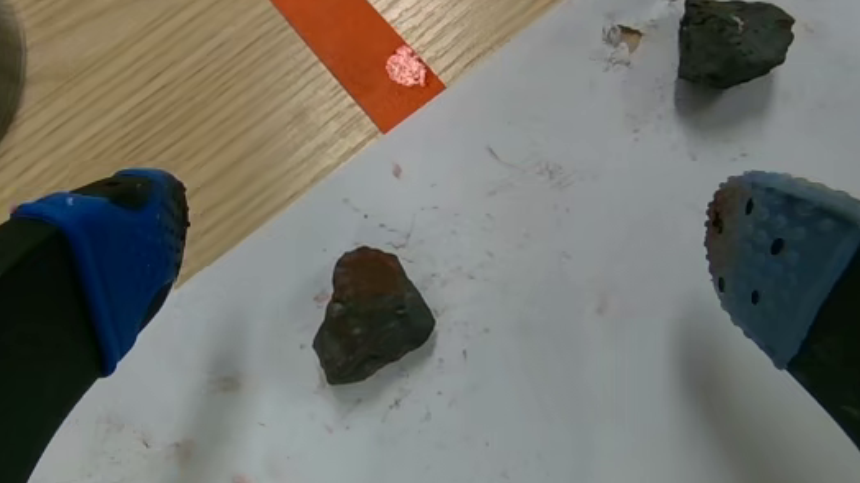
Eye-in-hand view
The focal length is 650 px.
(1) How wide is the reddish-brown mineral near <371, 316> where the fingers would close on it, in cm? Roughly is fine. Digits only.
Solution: 2
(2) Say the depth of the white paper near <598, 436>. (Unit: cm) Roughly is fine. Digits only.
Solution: 14
